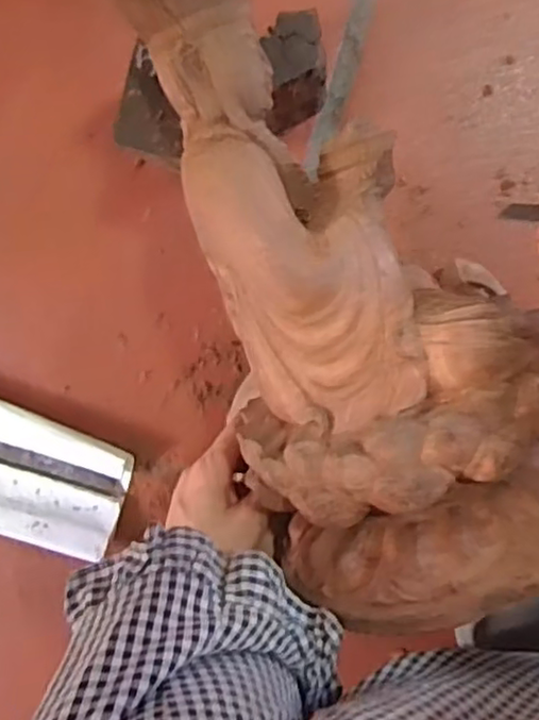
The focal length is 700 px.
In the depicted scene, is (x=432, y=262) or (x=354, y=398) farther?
(x=432, y=262)

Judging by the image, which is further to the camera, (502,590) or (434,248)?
(434,248)

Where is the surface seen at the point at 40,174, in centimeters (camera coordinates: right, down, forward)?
(-19.0, -15.6, 59.3)

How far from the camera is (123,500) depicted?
1.998ft

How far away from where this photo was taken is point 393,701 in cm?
34.5

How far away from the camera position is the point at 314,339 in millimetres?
369

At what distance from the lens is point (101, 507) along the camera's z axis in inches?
23.96

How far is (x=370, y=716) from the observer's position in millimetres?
326

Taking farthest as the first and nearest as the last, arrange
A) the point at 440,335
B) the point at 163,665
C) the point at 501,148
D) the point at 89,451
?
the point at 89,451 > the point at 501,148 > the point at 440,335 > the point at 163,665

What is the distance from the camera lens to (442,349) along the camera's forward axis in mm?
349

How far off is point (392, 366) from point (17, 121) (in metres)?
0.40

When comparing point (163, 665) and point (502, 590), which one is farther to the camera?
point (502, 590)

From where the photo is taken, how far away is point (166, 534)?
0.38 metres

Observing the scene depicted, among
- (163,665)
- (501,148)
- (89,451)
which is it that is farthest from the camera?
(89,451)

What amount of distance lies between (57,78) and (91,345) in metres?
0.22

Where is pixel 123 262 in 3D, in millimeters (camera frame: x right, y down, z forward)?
(-122, -84, 597)

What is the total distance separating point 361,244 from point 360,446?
105mm

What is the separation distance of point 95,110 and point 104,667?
43.3 cm

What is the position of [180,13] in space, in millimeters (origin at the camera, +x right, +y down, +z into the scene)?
(-47, -186, 369)

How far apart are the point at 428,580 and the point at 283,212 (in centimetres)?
21.1

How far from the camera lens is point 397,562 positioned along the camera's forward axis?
391 millimetres

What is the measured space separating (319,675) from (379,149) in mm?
293

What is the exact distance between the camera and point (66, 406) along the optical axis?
0.60 m
